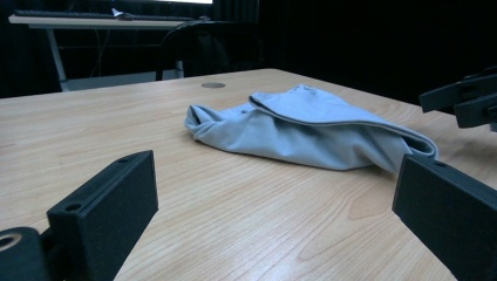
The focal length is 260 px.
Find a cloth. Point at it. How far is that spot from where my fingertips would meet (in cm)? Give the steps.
Where the fingertips would meet: at (270, 157), depth ≈ 11.4 cm
Cloth: at (297, 125), depth ≈ 26.3 cm
Forward = object depth - fingertip depth = 26.3 - 11.4 = 14.9 cm
Right of the fingertips ≈ 4.0 cm
Down from the fingertips ≈ -2.3 cm
Distance = √(forward² + right² + down²) = √(14.9² + 4.0² + (-2.3)²) = 15.6 cm
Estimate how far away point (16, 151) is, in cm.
25.4
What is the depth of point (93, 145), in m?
0.273
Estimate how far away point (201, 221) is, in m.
0.180
